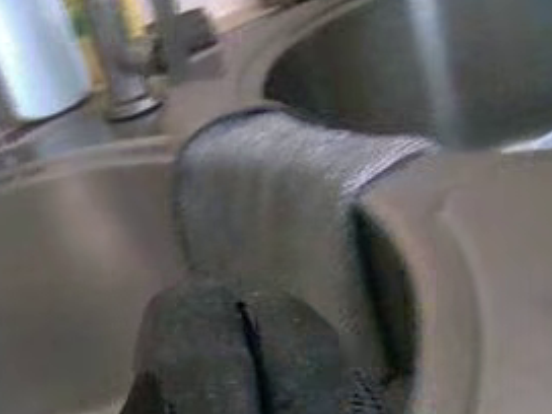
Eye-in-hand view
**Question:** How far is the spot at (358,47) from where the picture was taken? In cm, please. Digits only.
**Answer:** 59.4

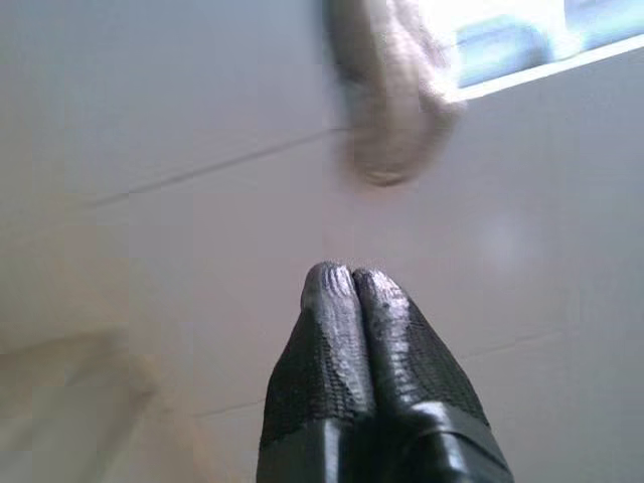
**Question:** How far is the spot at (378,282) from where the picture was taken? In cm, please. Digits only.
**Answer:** 7.9

